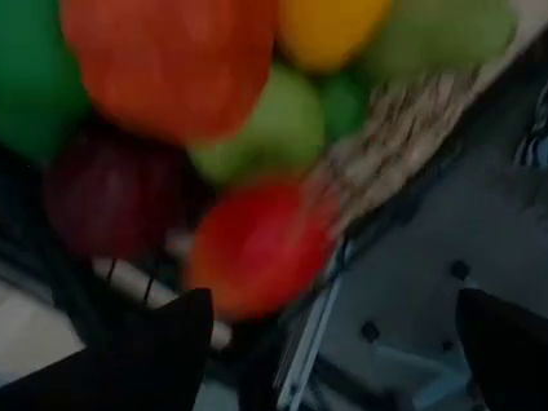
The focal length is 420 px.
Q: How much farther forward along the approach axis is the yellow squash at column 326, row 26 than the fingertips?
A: 9.3 cm
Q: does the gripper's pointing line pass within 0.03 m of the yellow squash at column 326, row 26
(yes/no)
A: no
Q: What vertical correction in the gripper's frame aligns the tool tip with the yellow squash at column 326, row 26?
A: 7.8 cm up
